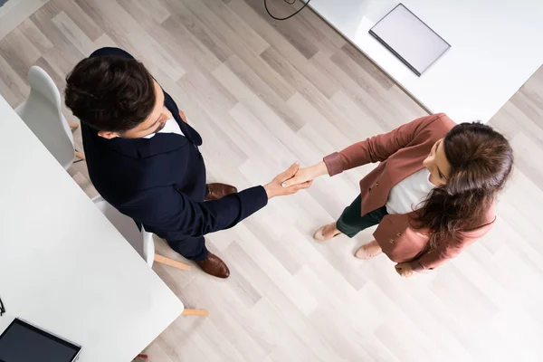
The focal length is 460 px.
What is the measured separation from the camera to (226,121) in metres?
2.67

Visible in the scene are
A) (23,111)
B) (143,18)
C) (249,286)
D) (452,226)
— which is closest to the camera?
(452,226)

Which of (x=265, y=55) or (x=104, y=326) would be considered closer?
(x=104, y=326)

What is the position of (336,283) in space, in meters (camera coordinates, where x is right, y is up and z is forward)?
(0.34, -0.55, 2.44)

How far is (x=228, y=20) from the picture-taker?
2.86 metres

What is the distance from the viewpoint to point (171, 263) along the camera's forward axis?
227 centimetres

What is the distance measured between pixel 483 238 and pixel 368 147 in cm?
119

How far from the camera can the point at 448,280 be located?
96.7 inches

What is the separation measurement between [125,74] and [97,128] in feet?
0.54

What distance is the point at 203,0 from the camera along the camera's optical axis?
9.50ft

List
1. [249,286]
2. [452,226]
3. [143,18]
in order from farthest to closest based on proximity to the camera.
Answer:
[143,18] → [249,286] → [452,226]

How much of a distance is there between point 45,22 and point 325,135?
1851mm

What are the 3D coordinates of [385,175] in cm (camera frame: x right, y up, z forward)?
(41, 2, 164)

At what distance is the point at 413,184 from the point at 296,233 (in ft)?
3.38

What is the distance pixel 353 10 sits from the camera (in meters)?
2.65

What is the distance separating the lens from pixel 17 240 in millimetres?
1625

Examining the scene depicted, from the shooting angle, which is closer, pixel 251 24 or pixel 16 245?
pixel 16 245

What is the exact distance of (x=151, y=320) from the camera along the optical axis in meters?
1.62

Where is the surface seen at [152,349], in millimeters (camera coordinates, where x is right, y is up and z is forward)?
(-604, -856, 2332)

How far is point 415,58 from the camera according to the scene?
2.48 m

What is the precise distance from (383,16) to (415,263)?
1435 millimetres

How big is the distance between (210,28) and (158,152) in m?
1.67

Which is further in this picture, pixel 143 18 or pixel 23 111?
pixel 143 18
